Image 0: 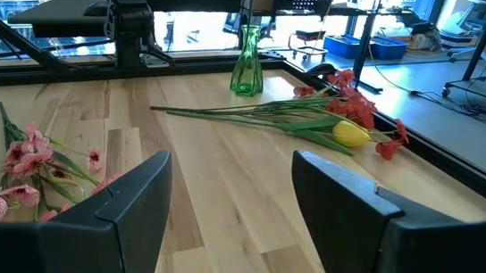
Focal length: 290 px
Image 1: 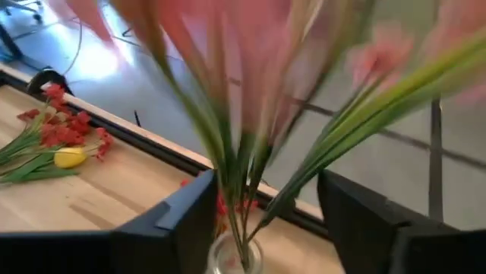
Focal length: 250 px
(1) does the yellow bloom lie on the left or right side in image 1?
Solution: left
